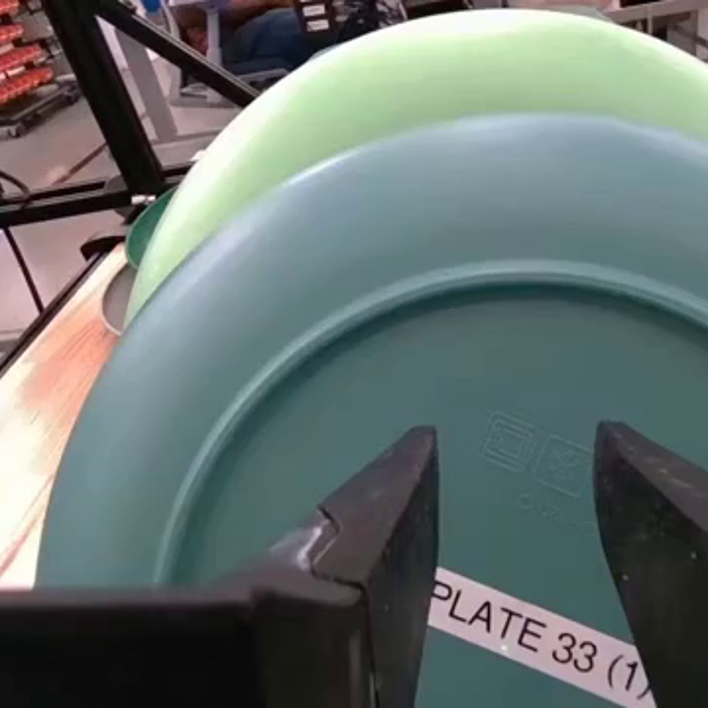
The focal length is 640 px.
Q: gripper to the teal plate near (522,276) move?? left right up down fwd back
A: right 0.1 cm, up 3.0 cm and forward 0.8 cm
